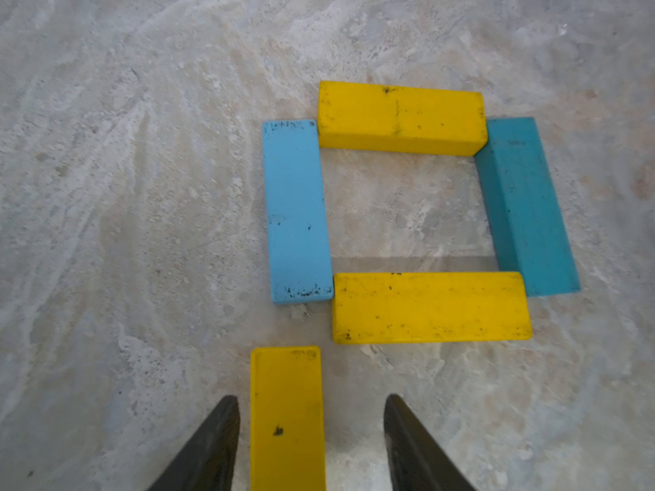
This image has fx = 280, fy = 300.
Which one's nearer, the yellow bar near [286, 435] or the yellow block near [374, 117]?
yellow bar

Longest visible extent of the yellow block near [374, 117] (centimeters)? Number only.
9.0

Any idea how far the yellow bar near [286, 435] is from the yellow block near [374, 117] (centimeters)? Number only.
14.5

